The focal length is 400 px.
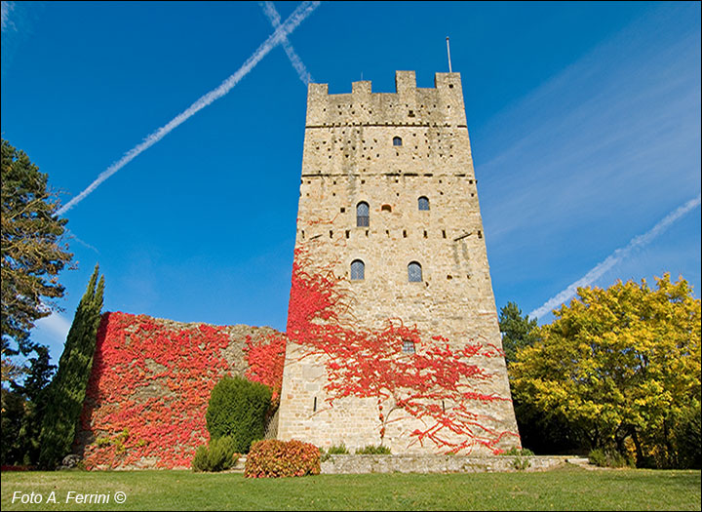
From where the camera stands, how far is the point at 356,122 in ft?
66.7

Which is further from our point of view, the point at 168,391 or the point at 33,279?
the point at 168,391

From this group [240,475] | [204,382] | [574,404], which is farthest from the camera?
[204,382]

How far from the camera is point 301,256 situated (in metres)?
17.3

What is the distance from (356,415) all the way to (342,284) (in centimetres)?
518

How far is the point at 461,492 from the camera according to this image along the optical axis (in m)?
8.07

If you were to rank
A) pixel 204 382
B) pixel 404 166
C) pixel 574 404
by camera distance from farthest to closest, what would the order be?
1. pixel 404 166
2. pixel 204 382
3. pixel 574 404

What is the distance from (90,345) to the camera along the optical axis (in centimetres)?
1424

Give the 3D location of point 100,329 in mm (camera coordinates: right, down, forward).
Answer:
(-10006, 2926, 15812)

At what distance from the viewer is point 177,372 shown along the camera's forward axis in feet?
52.5

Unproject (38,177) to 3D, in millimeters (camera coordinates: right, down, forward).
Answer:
(-12712, -3213, 16078)

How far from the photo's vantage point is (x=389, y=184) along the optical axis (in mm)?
18750

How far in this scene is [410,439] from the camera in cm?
1385

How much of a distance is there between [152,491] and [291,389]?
264 inches

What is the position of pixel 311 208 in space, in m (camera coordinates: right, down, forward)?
(-1.82, -2.20, 18.22)

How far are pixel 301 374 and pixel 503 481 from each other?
774 cm

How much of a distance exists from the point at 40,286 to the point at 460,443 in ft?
51.1

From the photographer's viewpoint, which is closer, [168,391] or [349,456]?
[349,456]

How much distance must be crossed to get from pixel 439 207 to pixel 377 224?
9.84 ft

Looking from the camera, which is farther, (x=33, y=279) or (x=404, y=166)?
(x=404, y=166)

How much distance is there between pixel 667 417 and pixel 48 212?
2312cm

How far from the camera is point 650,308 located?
14766mm

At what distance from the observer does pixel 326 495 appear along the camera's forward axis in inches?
309
